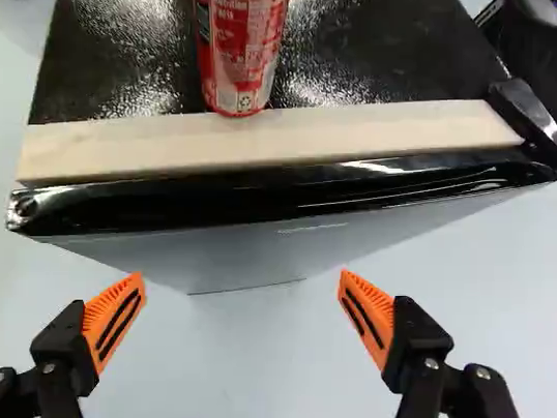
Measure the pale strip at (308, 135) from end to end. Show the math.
Physical size: about 41.6 cm
Opposite edges: (21, 156), (506, 122)
Size in the image = sqrt((506 - 21)^2 + (156 - 122)^2) = 486 px
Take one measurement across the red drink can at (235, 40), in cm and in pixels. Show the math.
Physical size: about 5.5 cm
Opposite edges: (197, 40), (280, 40)
Size in the image = 280 - 197 = 83 px
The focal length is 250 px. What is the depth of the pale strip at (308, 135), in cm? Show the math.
Depth = focal length * physical size / size in the image = 250 * 41.6 / 486 = 21.4 cm
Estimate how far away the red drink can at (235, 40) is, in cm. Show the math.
Depth = focal length * physical size / size in the image = 250 * 5.5 / 83 = 16.6 cm
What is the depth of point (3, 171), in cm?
101.9
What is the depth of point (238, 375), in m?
0.837
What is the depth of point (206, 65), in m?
0.173
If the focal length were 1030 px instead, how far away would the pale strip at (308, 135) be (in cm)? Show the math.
Depth = focal length * physical size / size in the image = 1030 * 41.6 / 486 = 88.2 cm
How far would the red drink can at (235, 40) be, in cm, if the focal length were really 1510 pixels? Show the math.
Depth = focal length * physical size / size in the image = 1510 * 5.5 / 83 = 100.1 cm
